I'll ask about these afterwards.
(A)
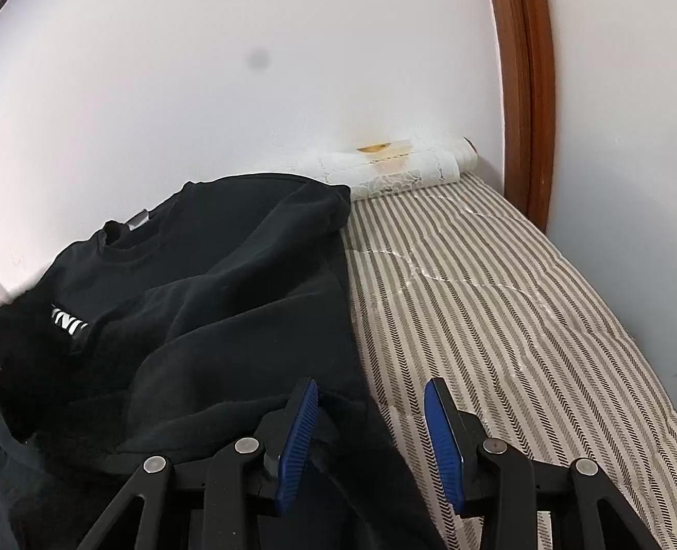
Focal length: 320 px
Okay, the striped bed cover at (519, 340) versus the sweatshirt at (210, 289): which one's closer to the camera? The striped bed cover.
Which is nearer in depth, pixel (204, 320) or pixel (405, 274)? Pixel (204, 320).
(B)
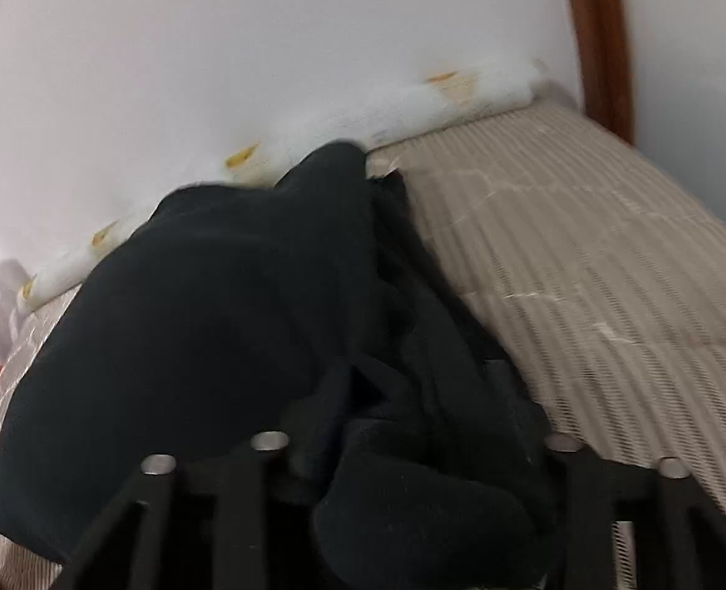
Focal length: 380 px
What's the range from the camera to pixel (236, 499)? ~6.1 centimetres.
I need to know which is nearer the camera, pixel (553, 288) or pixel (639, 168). Pixel (553, 288).
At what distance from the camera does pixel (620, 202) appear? ~19.7 centimetres.
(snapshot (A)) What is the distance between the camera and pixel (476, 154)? ~33.2 centimetres.
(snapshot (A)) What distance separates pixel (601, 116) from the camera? ~20.6 centimetres.
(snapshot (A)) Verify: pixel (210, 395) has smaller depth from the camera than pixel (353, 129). Yes.
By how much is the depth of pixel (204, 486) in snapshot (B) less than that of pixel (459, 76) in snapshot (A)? 23.0 centimetres.
